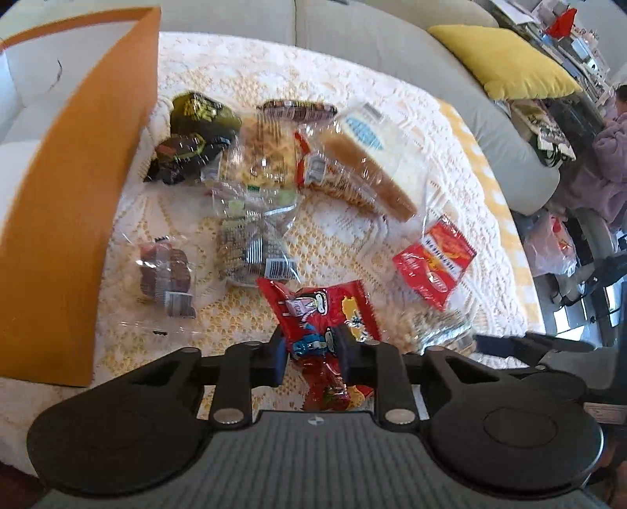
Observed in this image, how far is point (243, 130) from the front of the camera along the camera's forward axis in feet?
0.760

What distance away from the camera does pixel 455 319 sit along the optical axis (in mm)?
232

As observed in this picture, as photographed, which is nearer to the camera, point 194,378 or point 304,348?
point 194,378

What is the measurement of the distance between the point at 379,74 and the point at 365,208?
1.101 ft

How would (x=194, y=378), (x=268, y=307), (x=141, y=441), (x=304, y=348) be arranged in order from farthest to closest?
(x=268, y=307) → (x=304, y=348) → (x=194, y=378) → (x=141, y=441)

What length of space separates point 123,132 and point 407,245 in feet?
0.904

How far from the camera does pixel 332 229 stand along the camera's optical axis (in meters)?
0.258

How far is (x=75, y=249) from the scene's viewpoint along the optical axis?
0.126 metres

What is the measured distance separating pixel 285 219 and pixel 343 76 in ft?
1.049

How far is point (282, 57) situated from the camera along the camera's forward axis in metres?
0.366

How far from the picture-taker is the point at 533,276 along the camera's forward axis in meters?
0.952

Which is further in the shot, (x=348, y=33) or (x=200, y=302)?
(x=348, y=33)

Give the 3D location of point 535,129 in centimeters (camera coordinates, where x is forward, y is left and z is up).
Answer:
(67.8, -72.2, 43.4)

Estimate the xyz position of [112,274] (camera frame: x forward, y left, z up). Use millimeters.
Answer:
(176, 147, -9)

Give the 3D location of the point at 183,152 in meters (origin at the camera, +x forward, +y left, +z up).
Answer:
(0.198, 0.100, 0.084)

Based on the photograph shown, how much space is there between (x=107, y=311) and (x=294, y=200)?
16.3 cm

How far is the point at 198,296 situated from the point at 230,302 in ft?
0.078

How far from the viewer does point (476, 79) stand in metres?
0.685

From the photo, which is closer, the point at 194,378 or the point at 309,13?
the point at 194,378

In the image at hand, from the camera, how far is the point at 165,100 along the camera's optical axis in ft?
0.847

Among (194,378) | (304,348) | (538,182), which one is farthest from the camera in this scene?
(538,182)

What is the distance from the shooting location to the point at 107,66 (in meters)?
0.112

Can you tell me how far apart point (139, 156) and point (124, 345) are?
167mm
